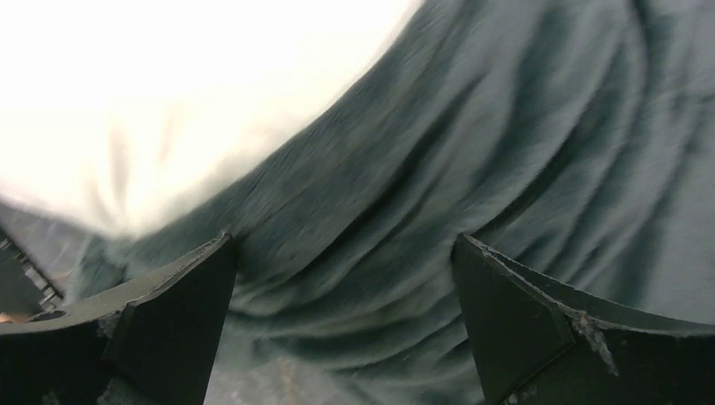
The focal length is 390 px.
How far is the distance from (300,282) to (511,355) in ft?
0.291

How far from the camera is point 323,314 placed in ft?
0.533

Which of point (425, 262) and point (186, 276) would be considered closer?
point (186, 276)

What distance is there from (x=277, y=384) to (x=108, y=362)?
27.5 cm

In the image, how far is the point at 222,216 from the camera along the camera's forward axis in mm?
160

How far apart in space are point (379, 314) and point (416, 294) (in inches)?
0.70

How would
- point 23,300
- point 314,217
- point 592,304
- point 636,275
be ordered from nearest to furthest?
1. point 592,304
2. point 314,217
3. point 636,275
4. point 23,300

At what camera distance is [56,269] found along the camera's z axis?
1.111 feet

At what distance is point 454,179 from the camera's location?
0.165 metres

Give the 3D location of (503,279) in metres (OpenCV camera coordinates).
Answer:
(0.038, 0.020, 0.101)

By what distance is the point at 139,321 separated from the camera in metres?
0.078

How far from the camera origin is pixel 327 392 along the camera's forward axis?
12.37 inches

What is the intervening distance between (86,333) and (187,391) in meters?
0.049

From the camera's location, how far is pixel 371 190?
15.9 cm

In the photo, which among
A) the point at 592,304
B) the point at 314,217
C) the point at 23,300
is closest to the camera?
the point at 592,304

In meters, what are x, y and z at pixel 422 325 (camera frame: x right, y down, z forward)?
(0.028, 0.054, 0.170)

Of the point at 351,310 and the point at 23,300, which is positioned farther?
the point at 23,300

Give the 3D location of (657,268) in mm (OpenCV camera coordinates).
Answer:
(144, 32, 189)

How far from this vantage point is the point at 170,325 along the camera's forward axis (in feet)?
0.301

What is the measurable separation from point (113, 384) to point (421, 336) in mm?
127

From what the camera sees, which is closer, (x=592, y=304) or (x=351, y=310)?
(x=592, y=304)

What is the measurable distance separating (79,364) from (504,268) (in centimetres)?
9.6

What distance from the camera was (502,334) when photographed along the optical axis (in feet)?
0.332
